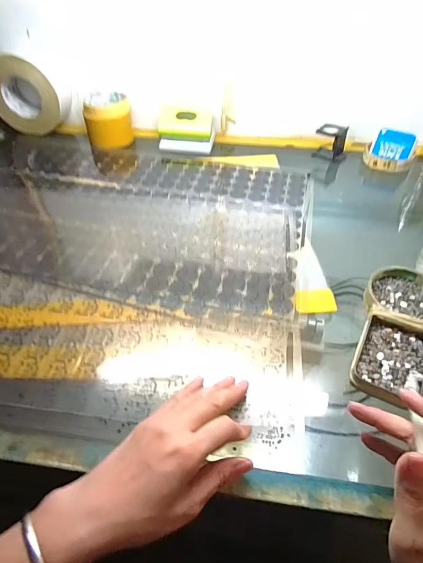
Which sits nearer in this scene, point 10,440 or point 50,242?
point 10,440

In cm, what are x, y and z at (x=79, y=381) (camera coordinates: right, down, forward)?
(-12.6, 9.5, 34.5)

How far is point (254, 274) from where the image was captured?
1.481ft

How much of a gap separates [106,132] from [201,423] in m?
0.594

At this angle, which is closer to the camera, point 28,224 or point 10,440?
point 10,440

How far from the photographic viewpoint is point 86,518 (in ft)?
0.785

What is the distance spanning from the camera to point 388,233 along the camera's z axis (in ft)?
2.658

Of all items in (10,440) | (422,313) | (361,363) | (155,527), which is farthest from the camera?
(422,313)

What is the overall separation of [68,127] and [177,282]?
540mm

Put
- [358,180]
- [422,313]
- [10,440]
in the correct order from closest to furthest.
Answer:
[10,440], [422,313], [358,180]

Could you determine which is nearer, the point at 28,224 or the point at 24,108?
the point at 28,224

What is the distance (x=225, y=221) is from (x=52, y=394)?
1.048 feet

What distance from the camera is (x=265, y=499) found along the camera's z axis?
0.283m

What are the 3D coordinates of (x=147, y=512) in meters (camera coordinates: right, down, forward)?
(-0.042, 0.153, 0.241)

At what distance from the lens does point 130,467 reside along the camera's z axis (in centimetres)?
25.6

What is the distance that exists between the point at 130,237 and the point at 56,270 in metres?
0.107

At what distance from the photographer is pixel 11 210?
21.60 inches

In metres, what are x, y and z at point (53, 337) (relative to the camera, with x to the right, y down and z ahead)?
(-0.167, 0.059, 0.384)

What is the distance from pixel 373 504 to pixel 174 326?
0.234 metres

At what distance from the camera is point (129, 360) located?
362 mm

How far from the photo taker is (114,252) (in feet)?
1.570

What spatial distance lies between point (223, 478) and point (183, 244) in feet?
0.975

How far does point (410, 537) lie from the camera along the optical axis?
8.59 inches
